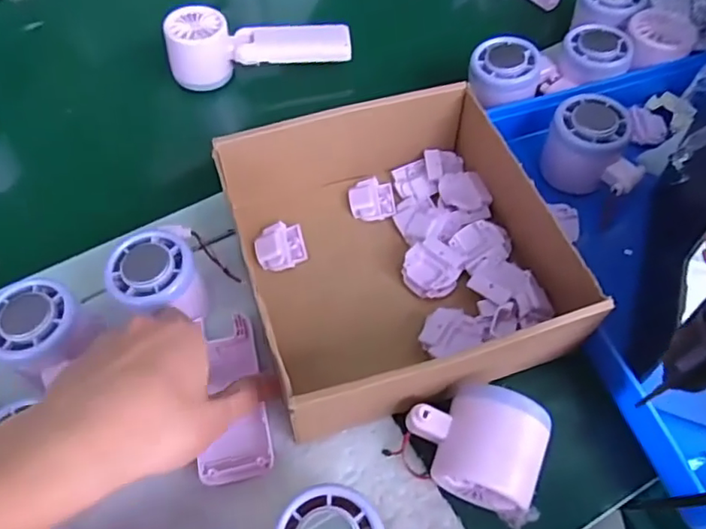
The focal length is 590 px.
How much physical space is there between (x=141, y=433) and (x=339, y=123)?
0.889 ft

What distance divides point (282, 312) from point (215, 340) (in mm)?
48

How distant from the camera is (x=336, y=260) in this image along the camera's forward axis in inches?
17.05

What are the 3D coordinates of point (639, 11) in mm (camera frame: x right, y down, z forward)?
(242, -213, 496)

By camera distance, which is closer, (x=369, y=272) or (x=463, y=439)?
(x=463, y=439)

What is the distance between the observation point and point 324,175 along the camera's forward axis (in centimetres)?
45.6

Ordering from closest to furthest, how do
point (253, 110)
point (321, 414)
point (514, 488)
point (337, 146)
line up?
point (514, 488) < point (321, 414) < point (337, 146) < point (253, 110)

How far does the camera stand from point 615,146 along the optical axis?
42.0 centimetres

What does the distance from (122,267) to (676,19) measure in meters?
0.46

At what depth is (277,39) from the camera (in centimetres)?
54.2

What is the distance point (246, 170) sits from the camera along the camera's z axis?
0.42 m

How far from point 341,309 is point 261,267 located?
0.214 ft

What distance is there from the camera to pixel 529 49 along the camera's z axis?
0.47 metres

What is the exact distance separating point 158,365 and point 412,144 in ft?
0.91

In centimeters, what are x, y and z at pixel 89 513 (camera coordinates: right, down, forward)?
(-15.0, 14.2, 33.4)

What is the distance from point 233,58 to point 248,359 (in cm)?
30.4

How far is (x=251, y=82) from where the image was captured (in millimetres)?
584

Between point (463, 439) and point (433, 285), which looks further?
point (433, 285)

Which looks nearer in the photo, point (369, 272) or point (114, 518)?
point (114, 518)

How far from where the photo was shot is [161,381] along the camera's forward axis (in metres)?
0.27

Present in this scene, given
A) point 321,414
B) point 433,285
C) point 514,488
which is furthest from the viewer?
point 433,285

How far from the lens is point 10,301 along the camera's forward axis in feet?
1.17

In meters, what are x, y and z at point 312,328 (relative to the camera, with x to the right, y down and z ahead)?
(-0.028, 0.044, 0.401)
